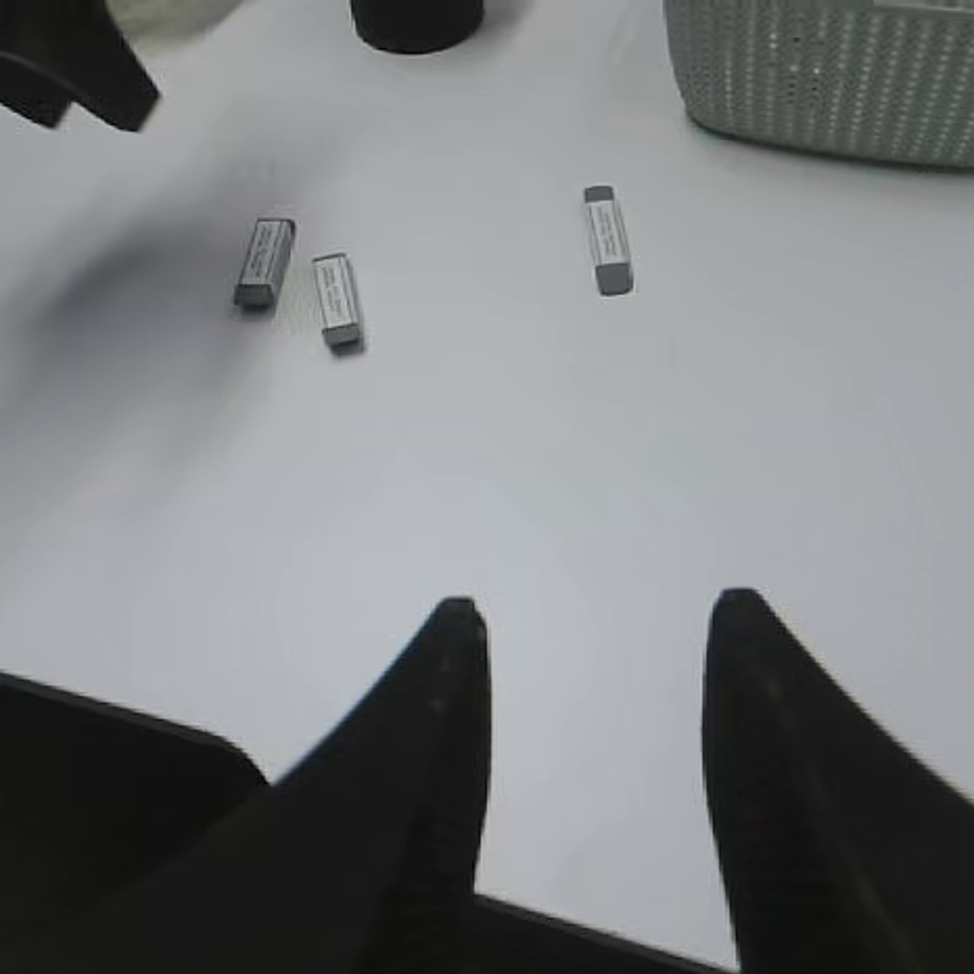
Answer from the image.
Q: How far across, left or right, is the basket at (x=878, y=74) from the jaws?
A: 12.9 centimeters right
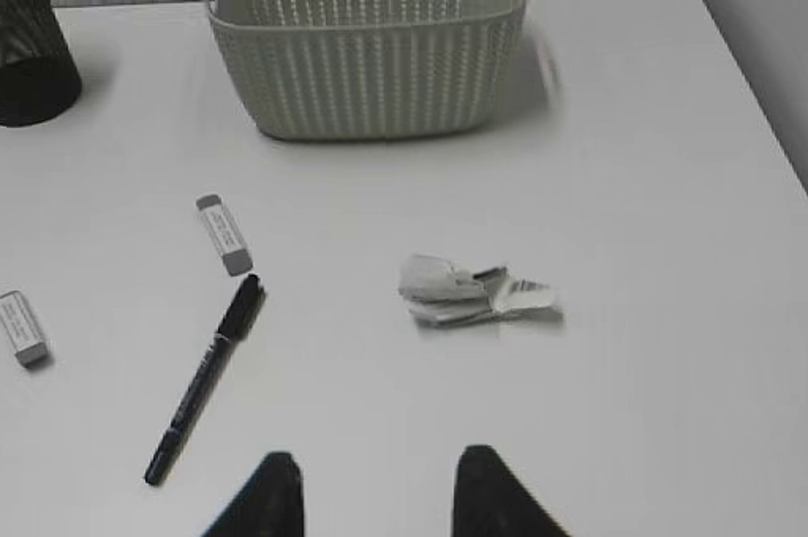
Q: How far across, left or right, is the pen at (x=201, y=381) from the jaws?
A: 8.8 centimeters left
